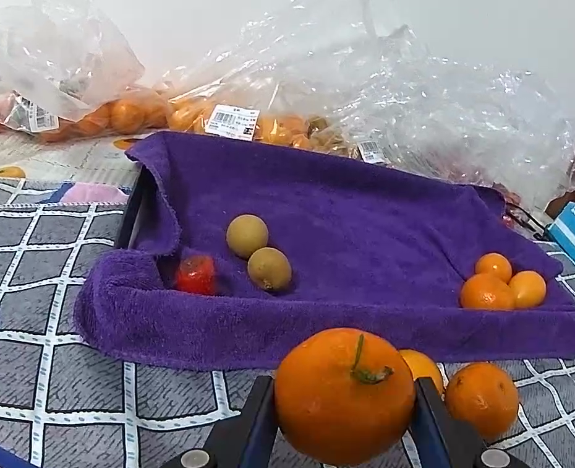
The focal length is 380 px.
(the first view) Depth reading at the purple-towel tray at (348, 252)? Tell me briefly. Approximately 11 inches.
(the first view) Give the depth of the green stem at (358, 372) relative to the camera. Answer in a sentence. It's about 4 inches away.
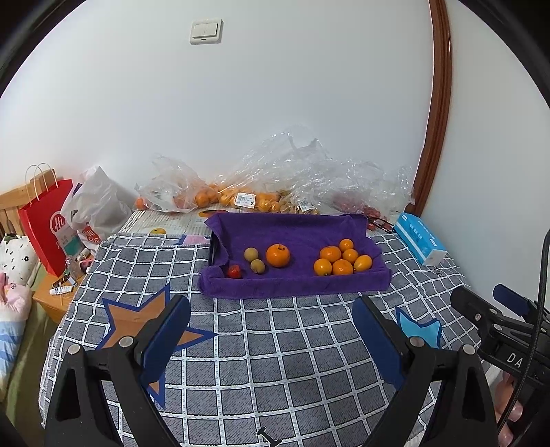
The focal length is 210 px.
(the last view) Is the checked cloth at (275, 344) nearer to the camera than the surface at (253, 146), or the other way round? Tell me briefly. The checked cloth at (275, 344).
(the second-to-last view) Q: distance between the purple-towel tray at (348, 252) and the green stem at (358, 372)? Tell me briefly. Roughly 7 inches in a straight line.
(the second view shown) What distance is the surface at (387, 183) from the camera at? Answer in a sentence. The camera is 24 inches from the surface at (387, 183).
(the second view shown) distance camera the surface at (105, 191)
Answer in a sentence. It's roughly 18 inches from the lens.
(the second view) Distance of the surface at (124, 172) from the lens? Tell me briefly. Somewhere near 22 inches.
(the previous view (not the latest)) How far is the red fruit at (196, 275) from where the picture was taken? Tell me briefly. Estimated at 7 inches.
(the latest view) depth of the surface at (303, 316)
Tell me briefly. Looks like 12 inches.
